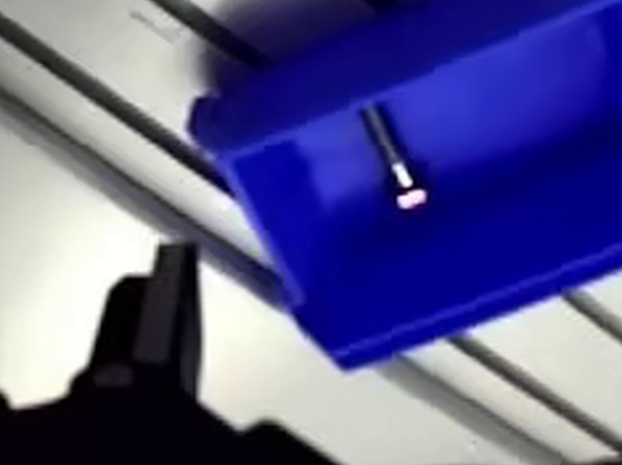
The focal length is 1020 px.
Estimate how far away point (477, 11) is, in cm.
34.5
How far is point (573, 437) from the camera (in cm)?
48.2
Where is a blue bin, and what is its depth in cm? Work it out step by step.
Location: (525, 202)
Opposite edges: (397, 11), (523, 302)
Size in the image = √((523 - 397)² + (302 - 11)²) = 317 px
Physical size ≈ 11.6 cm
Distance = focal length × physical size / size in the image = 1020 × 11.6 / 317 = 37.3 cm
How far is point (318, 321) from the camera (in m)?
0.399
